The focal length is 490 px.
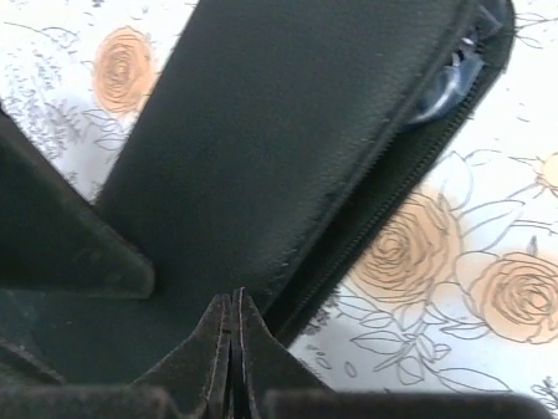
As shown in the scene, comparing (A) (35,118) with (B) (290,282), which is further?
(A) (35,118)

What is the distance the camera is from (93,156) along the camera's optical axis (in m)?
0.233

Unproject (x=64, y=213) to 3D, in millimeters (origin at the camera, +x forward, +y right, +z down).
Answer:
(158, -72, 1)

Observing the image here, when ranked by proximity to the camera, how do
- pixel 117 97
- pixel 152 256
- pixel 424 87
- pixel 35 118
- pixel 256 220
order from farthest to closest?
1. pixel 35 118
2. pixel 117 97
3. pixel 152 256
4. pixel 256 220
5. pixel 424 87

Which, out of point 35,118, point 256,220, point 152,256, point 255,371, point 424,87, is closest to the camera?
point 255,371

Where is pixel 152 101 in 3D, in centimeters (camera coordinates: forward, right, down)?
(17.9, -4.7, -4.0)

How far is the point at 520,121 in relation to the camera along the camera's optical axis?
0.489 ft

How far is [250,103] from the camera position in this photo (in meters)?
0.156

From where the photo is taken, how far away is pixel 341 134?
0.140 m

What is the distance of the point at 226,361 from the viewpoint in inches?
3.73

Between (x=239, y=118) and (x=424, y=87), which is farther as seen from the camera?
(x=239, y=118)

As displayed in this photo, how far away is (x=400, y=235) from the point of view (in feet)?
0.538

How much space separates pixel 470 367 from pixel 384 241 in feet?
0.154

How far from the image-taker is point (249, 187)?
15.6 centimetres

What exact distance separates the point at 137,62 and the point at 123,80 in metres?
0.011

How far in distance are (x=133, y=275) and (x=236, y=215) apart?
0.045 m

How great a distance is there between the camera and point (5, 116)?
0.514 ft

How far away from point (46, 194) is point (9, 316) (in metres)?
0.141

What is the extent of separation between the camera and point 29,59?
0.258m

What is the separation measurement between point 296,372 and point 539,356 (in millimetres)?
94

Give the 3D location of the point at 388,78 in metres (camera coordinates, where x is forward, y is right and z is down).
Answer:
(0.134, 0.028, -0.034)

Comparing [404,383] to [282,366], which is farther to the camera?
[404,383]

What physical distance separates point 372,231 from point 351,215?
11 millimetres
